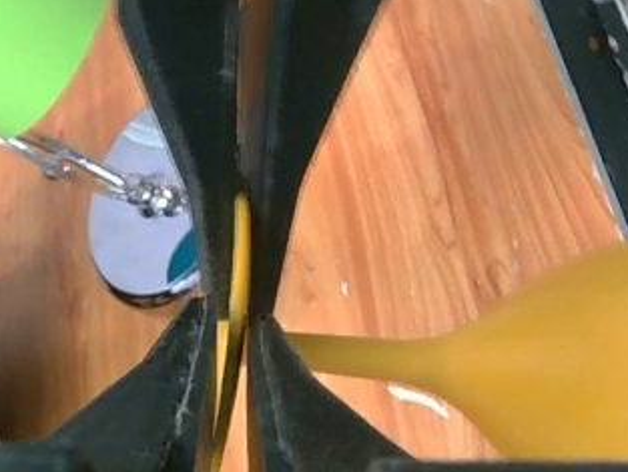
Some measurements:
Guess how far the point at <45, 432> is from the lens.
Approx. 8.1cm.
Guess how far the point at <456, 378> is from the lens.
Approx. 17.8cm.
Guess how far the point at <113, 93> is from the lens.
Approx. 58.9cm.
